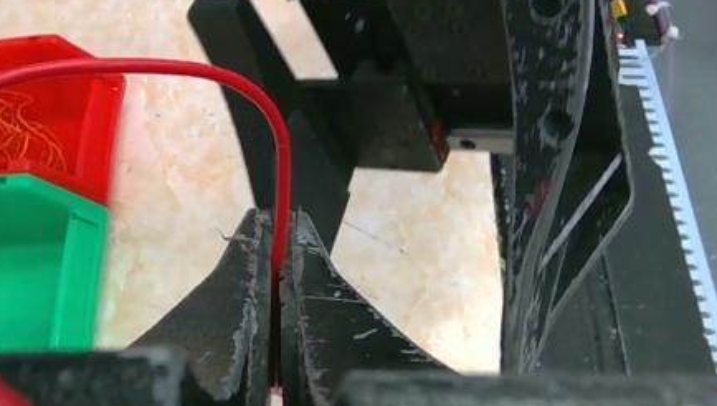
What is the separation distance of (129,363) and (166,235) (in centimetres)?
48.7

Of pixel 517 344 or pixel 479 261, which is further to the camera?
pixel 479 261

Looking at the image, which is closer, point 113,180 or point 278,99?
point 278,99

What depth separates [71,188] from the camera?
0.46 m

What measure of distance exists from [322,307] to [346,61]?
17.4cm

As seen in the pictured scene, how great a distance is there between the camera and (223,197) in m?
0.52

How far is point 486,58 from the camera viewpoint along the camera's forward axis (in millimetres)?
217

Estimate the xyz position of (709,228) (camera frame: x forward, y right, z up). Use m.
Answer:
(0.520, 0.239, -0.016)

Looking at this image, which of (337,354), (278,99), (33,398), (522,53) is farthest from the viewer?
(278,99)

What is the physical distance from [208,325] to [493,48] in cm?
15.1

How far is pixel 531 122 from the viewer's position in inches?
7.84

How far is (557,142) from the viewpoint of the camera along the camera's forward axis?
197 mm

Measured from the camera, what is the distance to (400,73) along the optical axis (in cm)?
24.5

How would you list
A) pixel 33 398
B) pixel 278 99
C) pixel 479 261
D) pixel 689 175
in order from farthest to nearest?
pixel 689 175
pixel 479 261
pixel 278 99
pixel 33 398

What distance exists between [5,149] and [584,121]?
1.358ft

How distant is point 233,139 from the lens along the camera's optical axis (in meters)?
0.55

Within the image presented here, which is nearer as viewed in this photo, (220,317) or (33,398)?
(33,398)

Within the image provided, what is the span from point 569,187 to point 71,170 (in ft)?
1.29

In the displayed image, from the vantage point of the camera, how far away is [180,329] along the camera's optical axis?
0.281 ft

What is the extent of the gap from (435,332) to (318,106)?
0.840 ft

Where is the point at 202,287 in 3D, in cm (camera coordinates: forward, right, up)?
(10.1, -2.2, -1.2)

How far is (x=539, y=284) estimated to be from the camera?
0.703 ft

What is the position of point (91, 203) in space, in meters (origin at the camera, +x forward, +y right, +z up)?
(0.470, -0.181, -0.001)
